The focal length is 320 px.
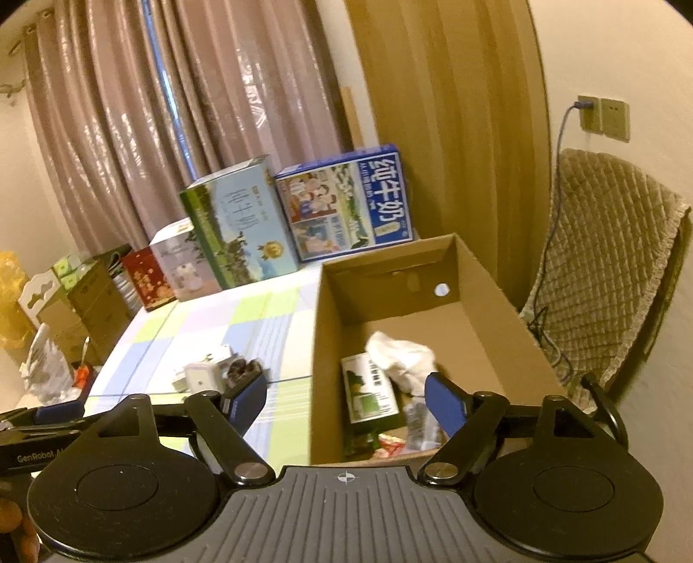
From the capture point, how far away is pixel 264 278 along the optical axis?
30.28 inches

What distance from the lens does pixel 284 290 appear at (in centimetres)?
71.2

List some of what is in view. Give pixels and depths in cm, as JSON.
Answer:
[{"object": "carton", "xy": [477, 269], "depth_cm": 39.7}]

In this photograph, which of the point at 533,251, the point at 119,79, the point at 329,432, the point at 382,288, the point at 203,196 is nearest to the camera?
the point at 329,432

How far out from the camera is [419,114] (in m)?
0.68

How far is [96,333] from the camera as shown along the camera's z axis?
3.714 feet

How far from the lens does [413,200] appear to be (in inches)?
31.43

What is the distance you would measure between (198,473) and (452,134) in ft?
2.77

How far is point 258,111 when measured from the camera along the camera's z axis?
130.8 centimetres

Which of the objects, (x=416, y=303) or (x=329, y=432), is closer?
(x=329, y=432)

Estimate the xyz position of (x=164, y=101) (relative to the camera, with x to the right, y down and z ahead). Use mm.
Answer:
(-887, -979, 1205)

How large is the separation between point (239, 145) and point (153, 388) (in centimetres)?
130.1

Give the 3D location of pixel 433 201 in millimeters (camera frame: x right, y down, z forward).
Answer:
(233, -257, 804)

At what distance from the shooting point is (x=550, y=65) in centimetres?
55.6

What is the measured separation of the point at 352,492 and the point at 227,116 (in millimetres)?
1680

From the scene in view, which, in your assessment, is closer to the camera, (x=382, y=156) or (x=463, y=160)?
(x=382, y=156)

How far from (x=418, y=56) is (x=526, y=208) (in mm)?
527

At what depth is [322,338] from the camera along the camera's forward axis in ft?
1.24
